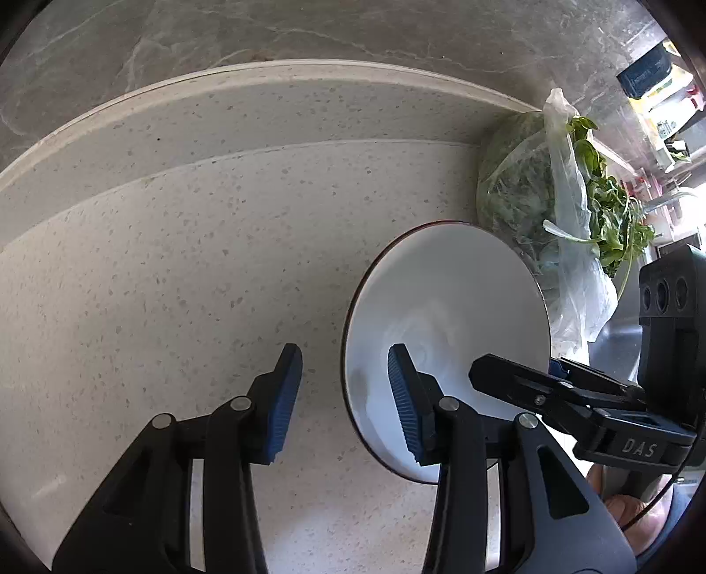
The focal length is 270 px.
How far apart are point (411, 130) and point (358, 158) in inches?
2.98

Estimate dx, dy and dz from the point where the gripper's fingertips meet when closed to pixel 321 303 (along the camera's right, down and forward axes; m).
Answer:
(-0.018, -0.019, 0.086)

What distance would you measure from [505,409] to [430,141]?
30.2cm

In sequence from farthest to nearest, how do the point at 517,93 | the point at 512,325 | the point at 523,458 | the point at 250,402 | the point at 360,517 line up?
the point at 517,93 → the point at 360,517 → the point at 512,325 → the point at 250,402 → the point at 523,458

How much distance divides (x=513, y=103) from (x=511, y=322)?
311 mm

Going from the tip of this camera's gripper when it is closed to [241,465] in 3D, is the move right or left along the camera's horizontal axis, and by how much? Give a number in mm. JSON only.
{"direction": "left", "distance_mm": 24}

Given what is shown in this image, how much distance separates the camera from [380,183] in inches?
10.19

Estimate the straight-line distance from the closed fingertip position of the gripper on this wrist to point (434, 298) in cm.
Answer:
5.4

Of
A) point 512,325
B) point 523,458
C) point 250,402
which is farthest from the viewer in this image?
point 512,325

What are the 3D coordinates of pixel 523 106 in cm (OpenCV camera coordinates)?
(24.9, -24.7, 25.7)

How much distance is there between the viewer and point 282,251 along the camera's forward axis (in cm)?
21.5

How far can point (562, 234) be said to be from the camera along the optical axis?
191 millimetres

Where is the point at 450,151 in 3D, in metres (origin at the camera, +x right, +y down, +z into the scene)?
(0.136, -0.170, 0.302)

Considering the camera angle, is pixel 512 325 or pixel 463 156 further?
pixel 463 156

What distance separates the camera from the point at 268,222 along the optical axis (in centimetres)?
21.6

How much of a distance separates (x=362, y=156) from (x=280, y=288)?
160 mm

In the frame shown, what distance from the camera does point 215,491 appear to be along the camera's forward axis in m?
0.04

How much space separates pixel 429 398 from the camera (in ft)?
0.25

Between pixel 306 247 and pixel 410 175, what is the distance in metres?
0.14

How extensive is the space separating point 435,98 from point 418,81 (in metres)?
0.03

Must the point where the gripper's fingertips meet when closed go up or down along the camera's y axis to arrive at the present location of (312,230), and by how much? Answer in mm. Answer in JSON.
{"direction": "up", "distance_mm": 80}

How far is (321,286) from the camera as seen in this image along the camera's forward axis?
0.22m

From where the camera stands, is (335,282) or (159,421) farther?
(335,282)

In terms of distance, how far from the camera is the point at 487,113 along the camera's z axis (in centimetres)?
25.1

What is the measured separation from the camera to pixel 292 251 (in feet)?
0.72

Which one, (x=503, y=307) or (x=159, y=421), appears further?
(x=503, y=307)

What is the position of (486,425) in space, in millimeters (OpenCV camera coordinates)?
(43, 43, 67)
